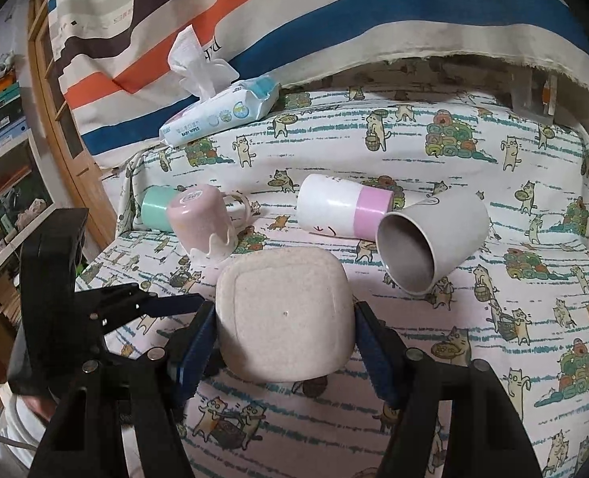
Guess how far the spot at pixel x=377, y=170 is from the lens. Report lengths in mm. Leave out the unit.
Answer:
312
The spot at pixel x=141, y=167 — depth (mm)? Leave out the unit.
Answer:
452
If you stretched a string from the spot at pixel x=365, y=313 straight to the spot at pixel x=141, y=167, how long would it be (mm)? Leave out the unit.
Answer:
545
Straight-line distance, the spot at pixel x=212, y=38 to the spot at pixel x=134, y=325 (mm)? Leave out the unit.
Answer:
488
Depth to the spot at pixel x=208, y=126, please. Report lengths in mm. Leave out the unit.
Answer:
351
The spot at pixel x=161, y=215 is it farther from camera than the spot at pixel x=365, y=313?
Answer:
Yes
